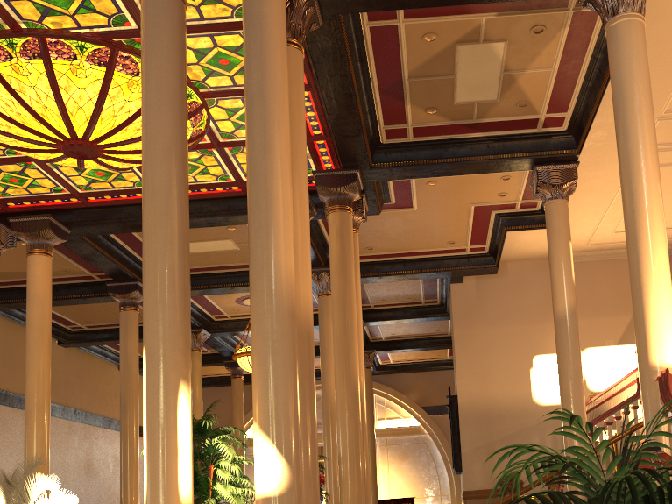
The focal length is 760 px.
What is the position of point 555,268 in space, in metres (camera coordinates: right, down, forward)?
(3.17, 0.21, 10.92)

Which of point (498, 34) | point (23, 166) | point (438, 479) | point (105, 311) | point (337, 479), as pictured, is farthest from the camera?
point (438, 479)

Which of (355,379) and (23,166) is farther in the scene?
(23,166)

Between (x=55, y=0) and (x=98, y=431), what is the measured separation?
16344mm

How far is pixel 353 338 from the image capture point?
10.7 meters

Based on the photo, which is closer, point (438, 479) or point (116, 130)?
point (116, 130)

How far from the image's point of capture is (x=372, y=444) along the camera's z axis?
72.9ft

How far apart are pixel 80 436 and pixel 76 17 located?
1515 cm

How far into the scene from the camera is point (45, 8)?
27.9ft

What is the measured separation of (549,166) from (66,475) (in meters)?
15.2

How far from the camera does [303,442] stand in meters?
6.36

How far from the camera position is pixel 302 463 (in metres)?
6.30

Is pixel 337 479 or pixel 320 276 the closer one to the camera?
pixel 337 479

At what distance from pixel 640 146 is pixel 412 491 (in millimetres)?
21378

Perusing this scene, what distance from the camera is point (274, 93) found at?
6.47 m

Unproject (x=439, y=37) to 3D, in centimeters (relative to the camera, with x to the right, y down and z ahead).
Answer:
(113, -233, 897)

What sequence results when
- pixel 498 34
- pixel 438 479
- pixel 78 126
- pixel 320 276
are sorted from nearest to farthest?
1. pixel 498 34
2. pixel 78 126
3. pixel 320 276
4. pixel 438 479

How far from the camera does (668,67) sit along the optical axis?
9.74 meters

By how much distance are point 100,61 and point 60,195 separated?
419 cm

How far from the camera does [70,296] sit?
1690 centimetres

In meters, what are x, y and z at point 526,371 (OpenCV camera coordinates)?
(4.10, 2.51, 15.98)

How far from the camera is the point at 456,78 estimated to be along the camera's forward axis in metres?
9.73

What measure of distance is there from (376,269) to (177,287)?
10.3 m
